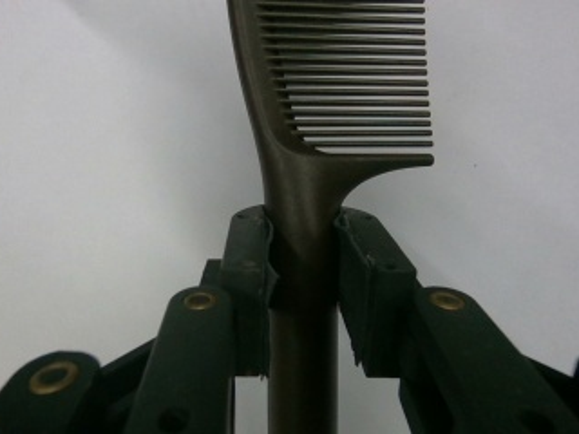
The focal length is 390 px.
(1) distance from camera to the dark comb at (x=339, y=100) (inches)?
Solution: 4 inches
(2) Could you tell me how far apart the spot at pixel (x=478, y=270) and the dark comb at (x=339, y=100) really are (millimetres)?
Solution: 103 millimetres
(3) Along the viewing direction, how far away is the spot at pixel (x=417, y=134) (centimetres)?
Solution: 10 centimetres
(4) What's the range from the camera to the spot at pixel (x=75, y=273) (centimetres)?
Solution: 15 centimetres
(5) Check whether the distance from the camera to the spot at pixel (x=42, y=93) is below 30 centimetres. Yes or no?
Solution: Yes
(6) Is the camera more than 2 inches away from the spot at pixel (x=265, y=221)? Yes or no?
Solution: Yes
